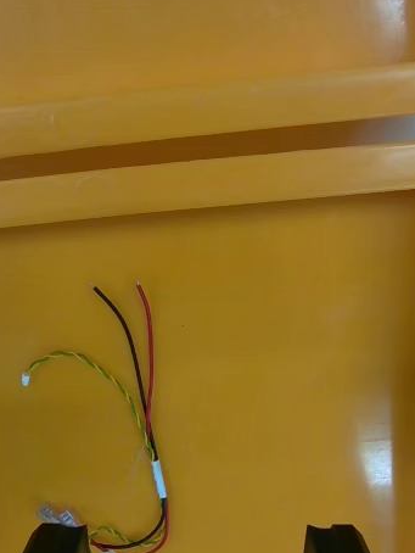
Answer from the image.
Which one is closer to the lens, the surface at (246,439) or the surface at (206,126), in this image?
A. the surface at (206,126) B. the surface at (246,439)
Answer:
A
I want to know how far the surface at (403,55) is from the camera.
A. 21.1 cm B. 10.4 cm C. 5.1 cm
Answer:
A
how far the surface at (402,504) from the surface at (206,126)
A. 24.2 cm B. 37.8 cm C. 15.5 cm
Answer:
A
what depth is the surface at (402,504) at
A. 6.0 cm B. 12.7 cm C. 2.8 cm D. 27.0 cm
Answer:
D
